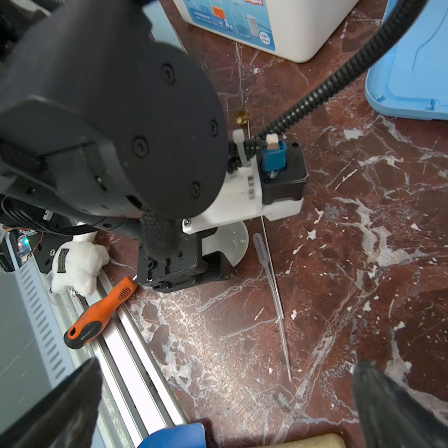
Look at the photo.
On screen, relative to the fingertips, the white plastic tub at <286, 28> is higher.
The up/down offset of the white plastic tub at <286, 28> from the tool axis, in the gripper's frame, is 15.0 centimetres up.
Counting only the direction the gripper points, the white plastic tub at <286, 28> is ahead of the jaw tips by 31.3 centimetres.
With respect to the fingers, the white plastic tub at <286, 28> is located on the right.
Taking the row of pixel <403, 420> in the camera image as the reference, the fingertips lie above it.
